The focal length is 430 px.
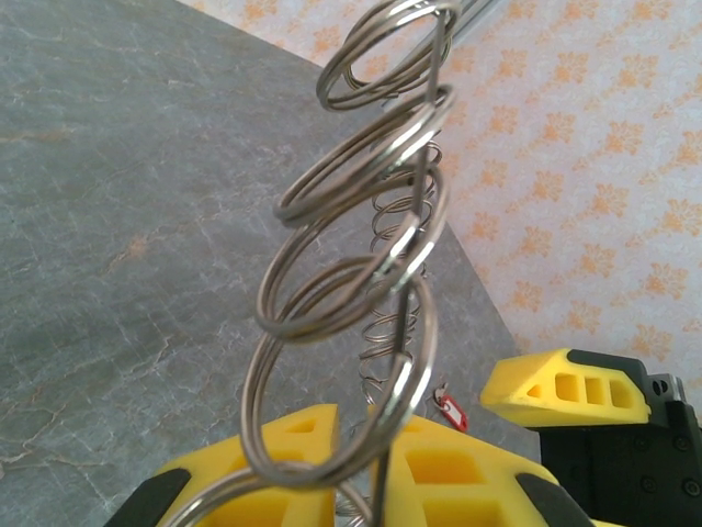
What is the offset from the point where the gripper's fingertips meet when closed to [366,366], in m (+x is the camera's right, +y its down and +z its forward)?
(0.019, 0.061, 0.315)

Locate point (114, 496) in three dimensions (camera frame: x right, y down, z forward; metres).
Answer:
(-0.122, 0.123, 0.226)

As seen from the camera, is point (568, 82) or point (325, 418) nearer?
point (325, 418)

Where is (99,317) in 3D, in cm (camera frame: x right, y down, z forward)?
(-15.3, 3.3, 26.7)

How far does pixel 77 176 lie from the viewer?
30.6 centimetres

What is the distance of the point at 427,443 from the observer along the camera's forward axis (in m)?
0.07

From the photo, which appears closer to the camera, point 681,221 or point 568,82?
point 681,221

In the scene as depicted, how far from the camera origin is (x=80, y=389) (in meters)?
0.24

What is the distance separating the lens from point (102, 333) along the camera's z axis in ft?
0.87

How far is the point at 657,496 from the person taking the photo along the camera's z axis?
0.17m

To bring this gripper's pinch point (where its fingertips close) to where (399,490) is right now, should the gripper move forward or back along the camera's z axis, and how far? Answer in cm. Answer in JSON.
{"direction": "back", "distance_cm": 3.4}

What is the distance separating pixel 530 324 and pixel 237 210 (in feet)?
1.83

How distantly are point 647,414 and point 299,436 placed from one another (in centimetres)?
16.6

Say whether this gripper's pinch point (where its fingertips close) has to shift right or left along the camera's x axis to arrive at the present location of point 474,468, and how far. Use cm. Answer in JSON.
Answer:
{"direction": "right", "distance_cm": 1.8}

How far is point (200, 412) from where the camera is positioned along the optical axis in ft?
0.92

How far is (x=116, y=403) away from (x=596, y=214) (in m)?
0.69

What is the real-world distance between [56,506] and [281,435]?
0.672ft

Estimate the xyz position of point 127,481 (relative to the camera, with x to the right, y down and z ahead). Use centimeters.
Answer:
(-11.9, 11.8, 23.3)

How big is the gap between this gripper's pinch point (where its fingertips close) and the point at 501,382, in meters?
0.10

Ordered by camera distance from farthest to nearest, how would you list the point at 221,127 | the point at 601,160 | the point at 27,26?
the point at 601,160, the point at 221,127, the point at 27,26

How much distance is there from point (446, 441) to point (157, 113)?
411 millimetres

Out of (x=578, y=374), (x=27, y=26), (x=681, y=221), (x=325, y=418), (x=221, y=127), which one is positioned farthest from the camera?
(x=681, y=221)

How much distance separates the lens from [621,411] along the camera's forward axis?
16.7 centimetres

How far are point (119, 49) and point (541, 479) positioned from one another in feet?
1.56

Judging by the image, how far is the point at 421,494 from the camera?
0.06 m

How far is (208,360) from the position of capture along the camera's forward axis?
304 millimetres

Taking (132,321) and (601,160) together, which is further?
(601,160)
